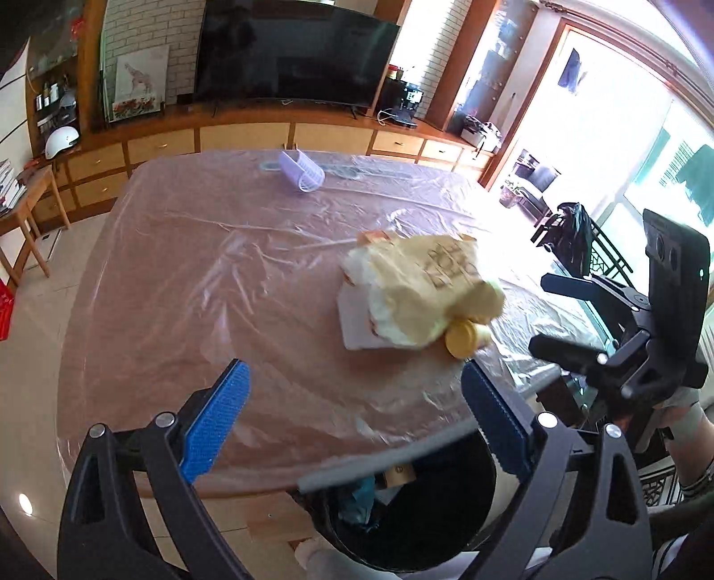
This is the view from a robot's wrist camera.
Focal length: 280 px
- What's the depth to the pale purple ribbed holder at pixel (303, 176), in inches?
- Maybe 12.5 in.
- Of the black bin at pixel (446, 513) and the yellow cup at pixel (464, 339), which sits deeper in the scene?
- I think the black bin.
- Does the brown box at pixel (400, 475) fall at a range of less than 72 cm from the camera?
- Yes.
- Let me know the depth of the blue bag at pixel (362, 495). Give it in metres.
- Maybe 0.301 m.
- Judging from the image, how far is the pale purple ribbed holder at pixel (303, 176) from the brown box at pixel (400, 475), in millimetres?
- Close to 427 mm.
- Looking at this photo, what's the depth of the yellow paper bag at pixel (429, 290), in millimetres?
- 190 mm from the camera.
